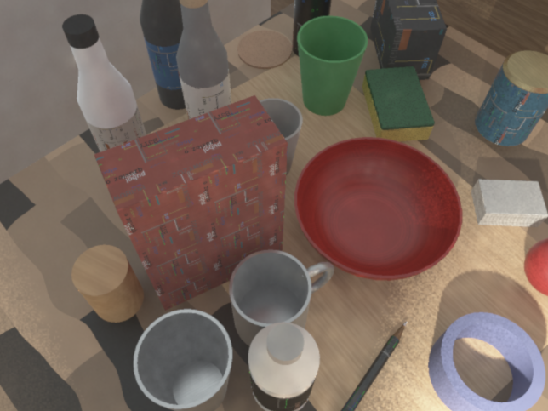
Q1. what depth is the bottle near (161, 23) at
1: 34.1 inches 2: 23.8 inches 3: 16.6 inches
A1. 2

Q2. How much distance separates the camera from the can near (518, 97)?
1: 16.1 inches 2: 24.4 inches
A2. 2

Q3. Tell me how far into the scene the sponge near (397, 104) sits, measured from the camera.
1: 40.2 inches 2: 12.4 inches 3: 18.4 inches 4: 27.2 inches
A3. 4

